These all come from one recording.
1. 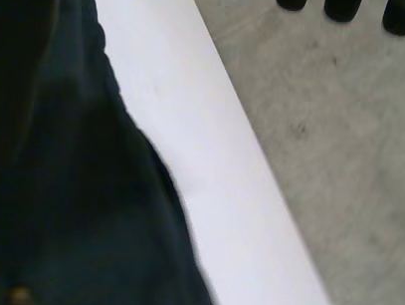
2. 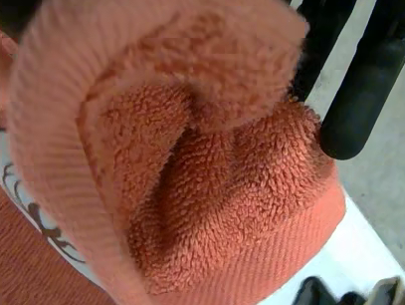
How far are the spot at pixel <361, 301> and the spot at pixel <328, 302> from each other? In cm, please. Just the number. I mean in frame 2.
2.9

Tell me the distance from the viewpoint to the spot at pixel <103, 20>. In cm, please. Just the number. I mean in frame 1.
40.1

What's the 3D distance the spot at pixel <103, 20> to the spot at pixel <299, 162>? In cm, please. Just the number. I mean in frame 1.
38.1

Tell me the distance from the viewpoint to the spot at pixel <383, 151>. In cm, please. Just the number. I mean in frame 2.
57.8

